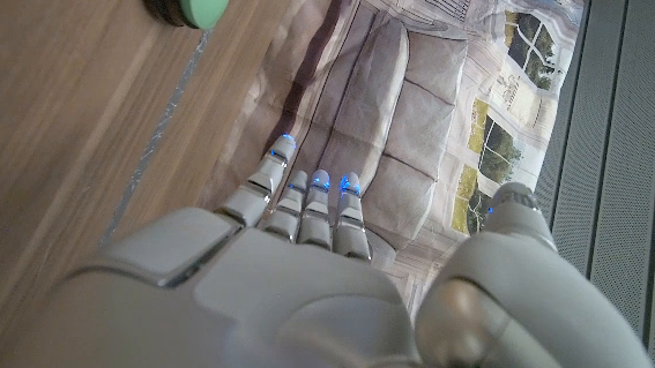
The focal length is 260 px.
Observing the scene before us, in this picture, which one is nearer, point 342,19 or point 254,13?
point 254,13

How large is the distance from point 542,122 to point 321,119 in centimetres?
68.6

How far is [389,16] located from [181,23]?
1.982 feet

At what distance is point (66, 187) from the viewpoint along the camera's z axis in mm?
198

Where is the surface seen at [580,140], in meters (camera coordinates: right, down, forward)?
(1.320, -0.211, 1.277)

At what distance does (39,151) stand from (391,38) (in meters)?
0.656

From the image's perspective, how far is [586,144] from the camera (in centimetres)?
124.5

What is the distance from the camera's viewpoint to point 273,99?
0.572 metres

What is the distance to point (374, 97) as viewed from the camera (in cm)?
57.8

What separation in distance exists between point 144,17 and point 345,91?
42.3cm

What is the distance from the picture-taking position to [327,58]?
1.972 feet

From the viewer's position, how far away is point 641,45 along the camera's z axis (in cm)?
119.1

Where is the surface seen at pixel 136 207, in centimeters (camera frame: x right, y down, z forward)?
(-21.4, 2.4, 30.4)

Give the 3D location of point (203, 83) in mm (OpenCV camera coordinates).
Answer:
(-160, -121, 346)

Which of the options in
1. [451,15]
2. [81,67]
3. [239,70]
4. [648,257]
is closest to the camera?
[81,67]

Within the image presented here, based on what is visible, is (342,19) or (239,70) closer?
(239,70)

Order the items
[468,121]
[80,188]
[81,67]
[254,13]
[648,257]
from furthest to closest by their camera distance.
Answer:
[648,257] → [468,121] → [254,13] → [80,188] → [81,67]

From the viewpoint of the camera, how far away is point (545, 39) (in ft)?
2.524

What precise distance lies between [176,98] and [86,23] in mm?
133

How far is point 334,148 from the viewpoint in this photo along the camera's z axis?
0.550 metres

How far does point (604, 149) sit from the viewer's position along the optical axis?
1.180 metres

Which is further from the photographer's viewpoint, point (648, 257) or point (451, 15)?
point (648, 257)

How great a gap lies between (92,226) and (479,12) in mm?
943
